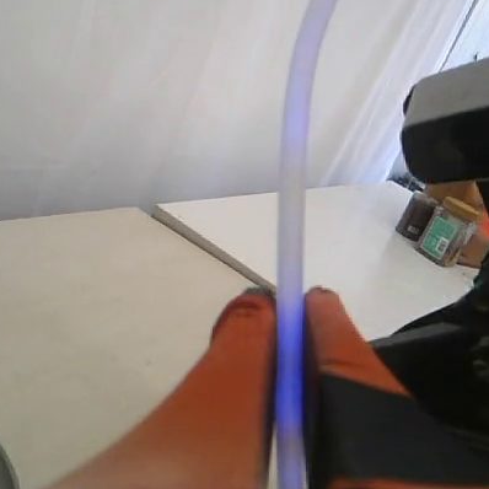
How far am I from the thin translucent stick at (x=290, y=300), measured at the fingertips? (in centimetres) It measures 1.5 cm.
